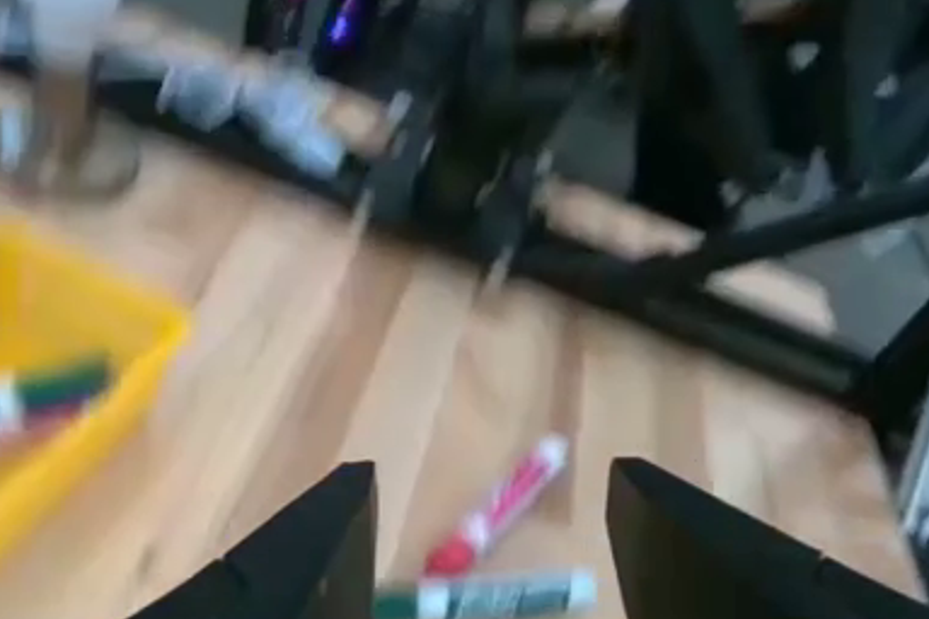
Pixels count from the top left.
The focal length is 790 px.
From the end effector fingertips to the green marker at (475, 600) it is 261 mm.
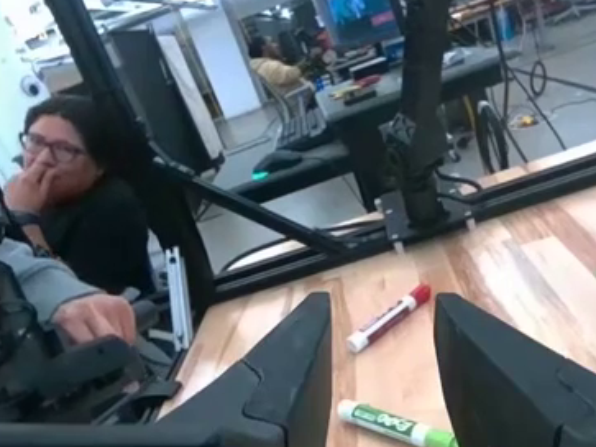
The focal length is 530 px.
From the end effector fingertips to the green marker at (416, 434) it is 344 mm.
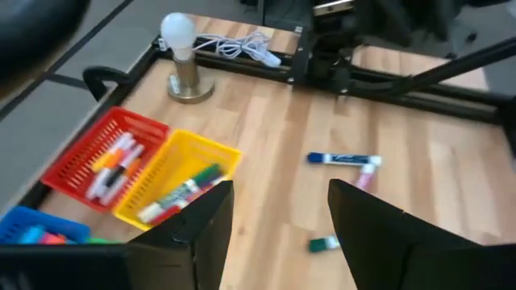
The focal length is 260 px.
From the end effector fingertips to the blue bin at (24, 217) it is 389 mm.
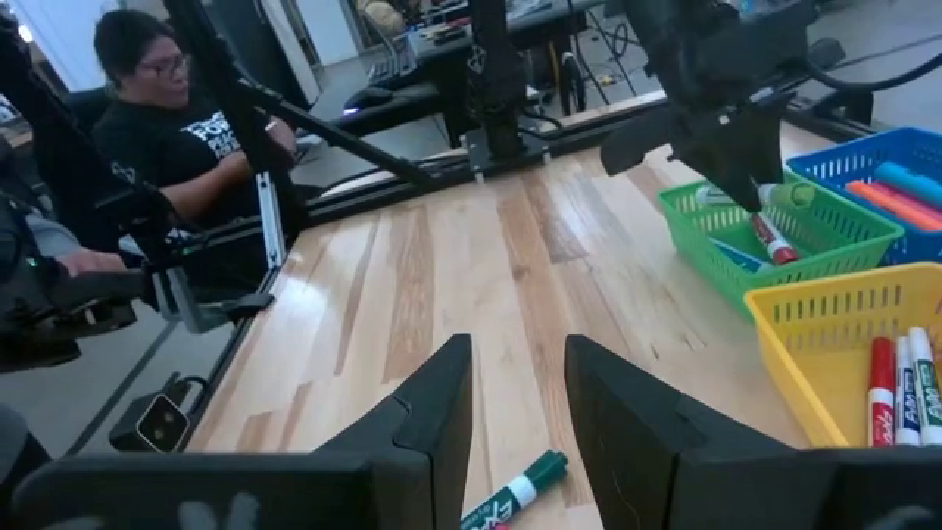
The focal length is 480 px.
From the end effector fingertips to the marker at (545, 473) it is 222 mm.
